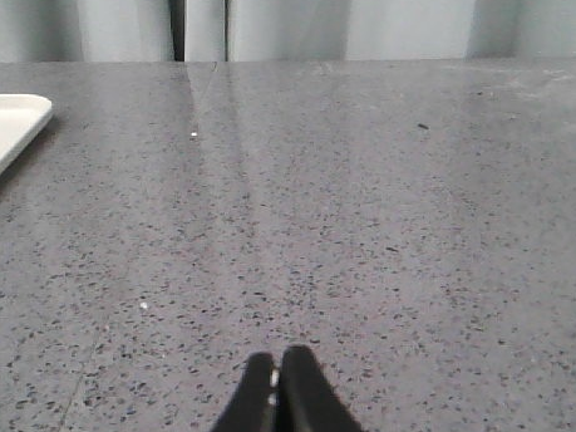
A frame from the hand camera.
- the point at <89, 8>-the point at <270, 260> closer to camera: the point at <270, 260>
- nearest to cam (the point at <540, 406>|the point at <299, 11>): the point at <540, 406>
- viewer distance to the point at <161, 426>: 198 millimetres
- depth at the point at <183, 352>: 229 millimetres
